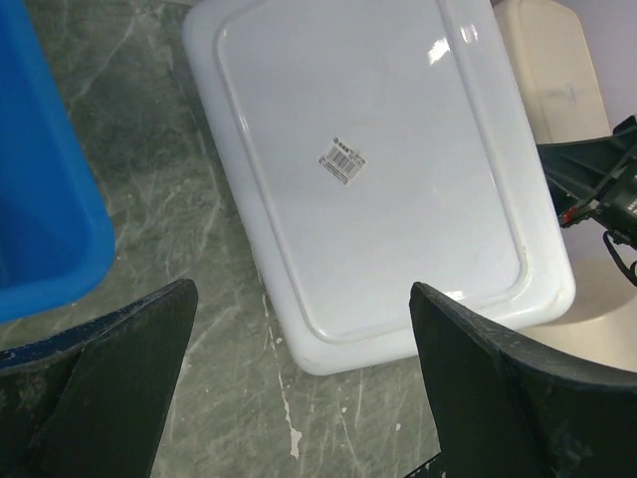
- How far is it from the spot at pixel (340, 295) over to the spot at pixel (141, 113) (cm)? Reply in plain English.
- My estimate is 32.1 cm.
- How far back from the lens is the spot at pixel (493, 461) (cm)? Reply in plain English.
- Roughly 8.7 cm from the viewpoint.
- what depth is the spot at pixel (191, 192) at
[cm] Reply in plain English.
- Estimated at 47.1 cm.
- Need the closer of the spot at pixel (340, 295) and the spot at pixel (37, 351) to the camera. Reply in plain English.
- The closer one is the spot at pixel (37, 351).
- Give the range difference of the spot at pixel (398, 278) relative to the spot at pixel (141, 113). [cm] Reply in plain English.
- That's about -12.1 cm.
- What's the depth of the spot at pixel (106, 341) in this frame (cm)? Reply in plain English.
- The depth is 8.4 cm.
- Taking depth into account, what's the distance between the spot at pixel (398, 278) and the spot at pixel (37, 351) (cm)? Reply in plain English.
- Looks like 28.6 cm.
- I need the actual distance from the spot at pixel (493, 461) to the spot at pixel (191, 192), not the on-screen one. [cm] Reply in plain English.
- About 44.3 cm apart.
